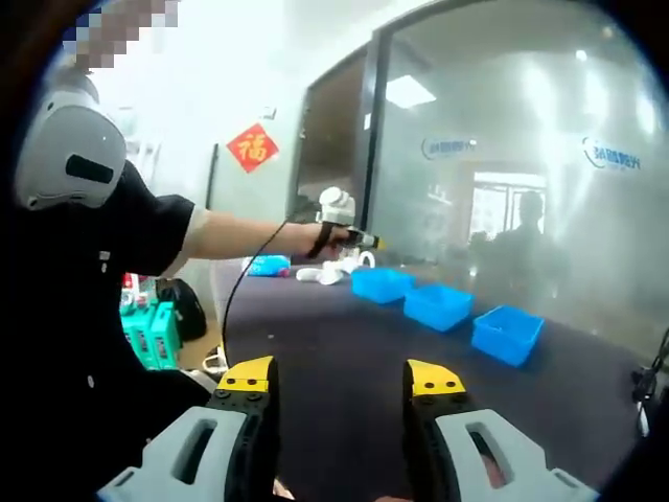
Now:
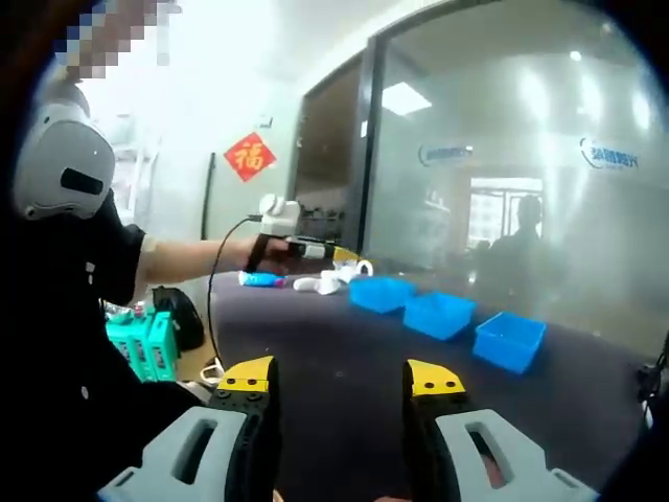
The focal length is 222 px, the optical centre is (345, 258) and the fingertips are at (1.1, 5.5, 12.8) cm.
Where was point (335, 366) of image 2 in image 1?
[335, 357]
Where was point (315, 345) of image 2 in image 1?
[316, 335]
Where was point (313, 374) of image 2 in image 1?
[314, 366]
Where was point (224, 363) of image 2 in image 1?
[226, 353]
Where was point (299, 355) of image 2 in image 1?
[301, 345]
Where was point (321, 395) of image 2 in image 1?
[322, 385]
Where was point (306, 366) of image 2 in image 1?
[308, 357]
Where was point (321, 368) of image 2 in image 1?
[322, 359]
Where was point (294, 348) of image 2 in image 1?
[296, 338]
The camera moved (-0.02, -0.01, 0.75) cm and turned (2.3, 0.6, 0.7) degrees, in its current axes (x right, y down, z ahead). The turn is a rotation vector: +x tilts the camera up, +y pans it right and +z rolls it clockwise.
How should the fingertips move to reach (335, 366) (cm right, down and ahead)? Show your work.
In image 1: (335, 357)
Lens distortion: small
With the camera's turn undone = (335, 357) rotated by (-2.3, -0.6, -0.7) degrees = (334, 368)
Shift in y = 368 − 366 = 2 px, too small to triangulate
Estimated depth ≈ 29.2 cm
Right of the camera ≈ -1.5 cm
Down from the camera ≈ 15.6 cm
From the fingertips = (right, down, depth) − fingertips = (-1.5, 15.6, 29.2) − (1.1, 5.5, 12.8) = (-2.6, 10.1, 16.4) cm
Would closing now pinch that exact spot? no
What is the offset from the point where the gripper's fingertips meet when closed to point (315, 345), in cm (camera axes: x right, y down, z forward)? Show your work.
In image 1: (316, 335)
Lens distortion: small
With the camera's turn undone = (316, 335) rotated by (-2.3, -0.6, -0.7) degrees = (314, 346)
Shift in x = 314 − 315 = -1 px, too small to triangulate
Estimated depth ≈ 34.6 cm
Right of the camera ≈ -5.1 cm
Down from the camera ≈ 14.5 cm
From the fingertips = (right, down, depth) − fingertips = (-5.1, 14.5, 34.6) − (1.1, 5.5, 12.8) = (-6.2, 9.0, 21.8) cm
Would closing now pinch that exact spot? no
